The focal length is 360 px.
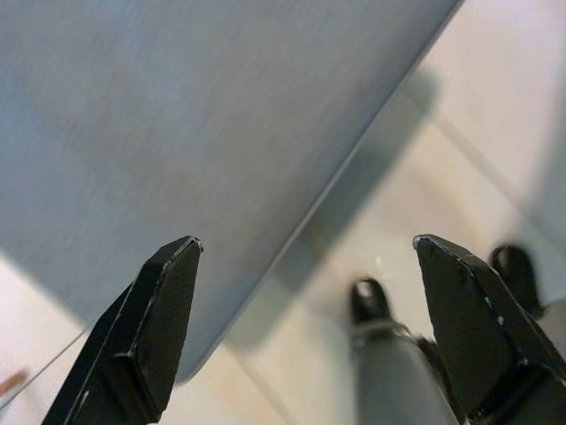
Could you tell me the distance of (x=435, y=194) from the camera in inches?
25.26

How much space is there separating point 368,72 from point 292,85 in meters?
0.060

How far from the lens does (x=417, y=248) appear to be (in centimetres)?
11.6

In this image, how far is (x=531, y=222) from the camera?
0.604 m

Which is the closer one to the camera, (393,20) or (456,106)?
(393,20)

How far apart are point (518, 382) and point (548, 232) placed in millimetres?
660

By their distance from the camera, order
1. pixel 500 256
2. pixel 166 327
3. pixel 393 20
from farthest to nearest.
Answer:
1. pixel 500 256
2. pixel 393 20
3. pixel 166 327

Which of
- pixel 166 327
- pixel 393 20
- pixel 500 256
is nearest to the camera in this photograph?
pixel 166 327

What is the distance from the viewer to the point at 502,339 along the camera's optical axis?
71 mm

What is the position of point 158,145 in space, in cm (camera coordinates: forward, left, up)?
(30.1, 10.7, 5.6)

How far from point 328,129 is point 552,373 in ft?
0.776

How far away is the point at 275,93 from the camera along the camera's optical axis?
278mm

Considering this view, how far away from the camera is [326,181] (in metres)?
0.284

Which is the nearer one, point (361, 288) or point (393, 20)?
point (393, 20)

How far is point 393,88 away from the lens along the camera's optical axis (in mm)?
279

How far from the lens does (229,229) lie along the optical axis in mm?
295

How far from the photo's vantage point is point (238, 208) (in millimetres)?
292

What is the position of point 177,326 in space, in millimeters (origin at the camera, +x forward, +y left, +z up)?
(89, 27, -28)

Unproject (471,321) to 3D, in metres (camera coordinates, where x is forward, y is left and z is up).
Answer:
(0.081, -0.042, -0.025)

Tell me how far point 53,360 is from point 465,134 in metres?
0.981

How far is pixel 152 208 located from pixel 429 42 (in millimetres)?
262

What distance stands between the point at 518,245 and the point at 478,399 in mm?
634

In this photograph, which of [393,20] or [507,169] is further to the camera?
[507,169]
